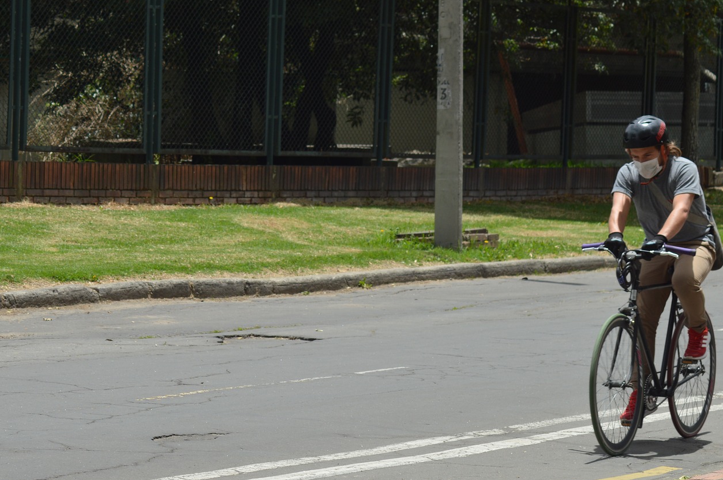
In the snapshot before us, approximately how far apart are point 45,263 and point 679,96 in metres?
16.0

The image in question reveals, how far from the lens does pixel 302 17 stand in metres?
21.6

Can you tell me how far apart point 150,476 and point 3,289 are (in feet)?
22.5

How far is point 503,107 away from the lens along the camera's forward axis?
23876 mm

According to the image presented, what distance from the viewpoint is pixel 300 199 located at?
69.7ft

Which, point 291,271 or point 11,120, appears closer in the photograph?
point 291,271

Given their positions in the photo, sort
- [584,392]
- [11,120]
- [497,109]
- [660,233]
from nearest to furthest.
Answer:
[660,233]
[584,392]
[11,120]
[497,109]

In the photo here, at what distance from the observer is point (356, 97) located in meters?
22.2

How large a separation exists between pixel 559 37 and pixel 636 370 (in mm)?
17730

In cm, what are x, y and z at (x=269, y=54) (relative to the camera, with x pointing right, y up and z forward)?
(-142, 286, 2115)

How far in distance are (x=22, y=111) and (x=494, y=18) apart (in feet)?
28.7

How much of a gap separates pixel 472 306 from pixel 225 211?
6518 millimetres

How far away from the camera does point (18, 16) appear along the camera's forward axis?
18.9 m

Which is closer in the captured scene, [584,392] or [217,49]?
[584,392]

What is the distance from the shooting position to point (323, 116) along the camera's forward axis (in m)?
21.9

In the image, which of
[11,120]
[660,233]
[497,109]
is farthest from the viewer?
[497,109]

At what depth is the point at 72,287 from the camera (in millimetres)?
13552

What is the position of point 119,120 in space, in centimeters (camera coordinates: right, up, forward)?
(-352, 174, 2006)

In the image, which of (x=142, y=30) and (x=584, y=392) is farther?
(x=142, y=30)

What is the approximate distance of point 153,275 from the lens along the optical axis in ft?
47.8

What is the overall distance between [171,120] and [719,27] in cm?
1259

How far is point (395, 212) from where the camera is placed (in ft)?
68.8

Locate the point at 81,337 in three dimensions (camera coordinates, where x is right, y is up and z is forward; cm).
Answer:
(-235, -83, 1155)
